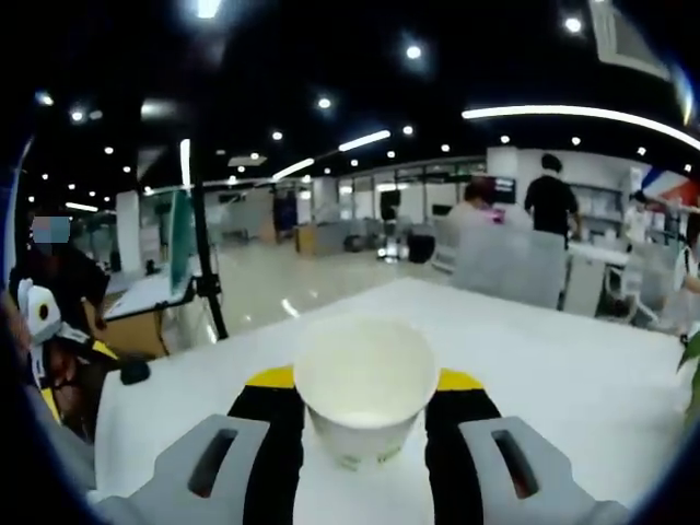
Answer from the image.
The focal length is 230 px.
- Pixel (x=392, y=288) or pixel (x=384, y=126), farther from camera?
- Pixel (x=384, y=126).
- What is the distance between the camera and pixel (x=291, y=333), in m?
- 0.59 metres.
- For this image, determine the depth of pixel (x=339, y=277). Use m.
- 3.93 metres.
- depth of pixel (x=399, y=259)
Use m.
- 4.93 metres.
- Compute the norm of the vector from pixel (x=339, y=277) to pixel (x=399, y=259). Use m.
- 1.59 metres.
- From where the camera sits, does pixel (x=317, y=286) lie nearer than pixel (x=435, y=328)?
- No.
